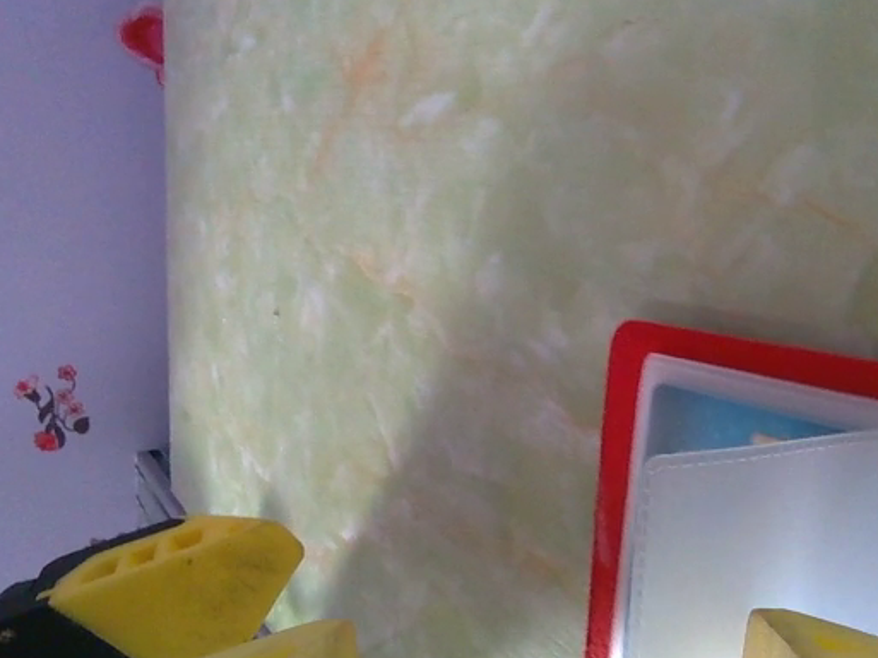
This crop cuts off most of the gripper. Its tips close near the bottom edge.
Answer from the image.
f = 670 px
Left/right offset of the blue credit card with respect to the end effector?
2.9 centimeters right

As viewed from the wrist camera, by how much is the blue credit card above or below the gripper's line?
0.8 centimeters up

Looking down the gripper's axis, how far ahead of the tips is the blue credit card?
Approx. 5.2 centimeters

